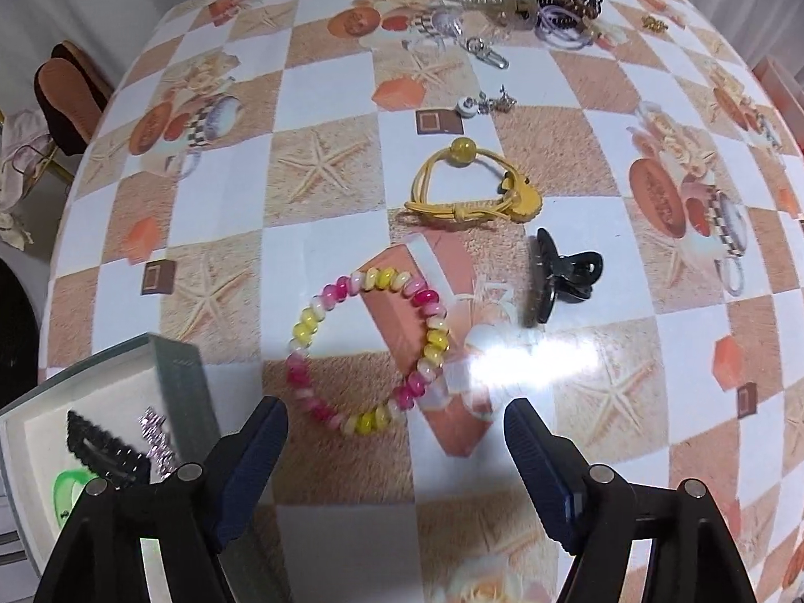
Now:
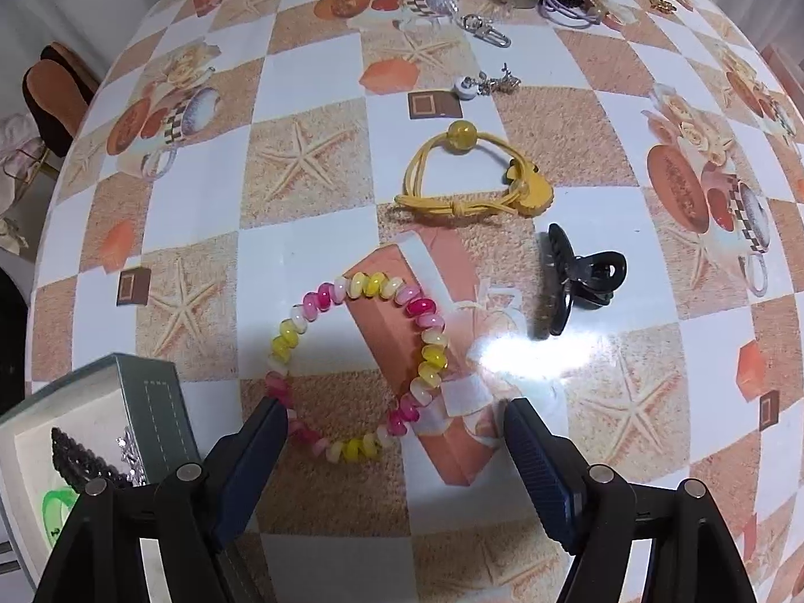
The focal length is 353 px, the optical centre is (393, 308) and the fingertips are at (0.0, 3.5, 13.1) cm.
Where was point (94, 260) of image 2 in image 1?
[118, 252]
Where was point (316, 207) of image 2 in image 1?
[334, 210]
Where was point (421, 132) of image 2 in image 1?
[427, 146]
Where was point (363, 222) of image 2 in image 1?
[376, 224]
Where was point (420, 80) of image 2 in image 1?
[426, 98]
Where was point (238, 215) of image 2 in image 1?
[261, 215]
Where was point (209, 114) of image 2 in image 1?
[231, 121]
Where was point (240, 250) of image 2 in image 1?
[263, 246]
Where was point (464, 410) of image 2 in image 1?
[462, 388]
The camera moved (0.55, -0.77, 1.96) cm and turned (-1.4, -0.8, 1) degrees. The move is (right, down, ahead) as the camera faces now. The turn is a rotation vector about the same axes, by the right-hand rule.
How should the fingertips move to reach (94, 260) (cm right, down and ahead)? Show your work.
In image 1: (118, 252)
Lens distortion: too large to triangulate
Estimated depth: about 15.0 cm
Right of the camera: about -17.6 cm
Down from the camera: about -2.8 cm
From the fingertips = (right, down, depth) - fingertips = (-17.6, -2.8, 15.0) - (0.0, 3.5, 13.1) = (-17.6, -6.3, 1.9) cm
Between the fingers? no
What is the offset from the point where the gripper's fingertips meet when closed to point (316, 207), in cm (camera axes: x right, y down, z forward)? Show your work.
In image 1: (334, 210)
Lens distortion: small
Without the rotation = (334, 210) rotated by (1.4, 0.8, -1) degrees = (337, 202)
Parallax in x = 337 - 316 = 21 px
Pixels from centre = 337 - 393 = -56 px
Depth = (focal length * move right - pixels from centre * move ahead) / parallax = (353 * 0.55 - (-56) * 1.96) / 21 = (194.15 - (-109.76)) / 21 = 303.91 / 21 = 14.5 cm
Right of the camera: about -3.3 cm
Down from the camera: about -4.4 cm
From the fingertips = (right, down, depth) - fingertips = (-3.3, -4.4, 14.5) - (0.0, 3.5, 13.1) = (-3.3, -7.9, 1.4) cm
Between the fingers? no
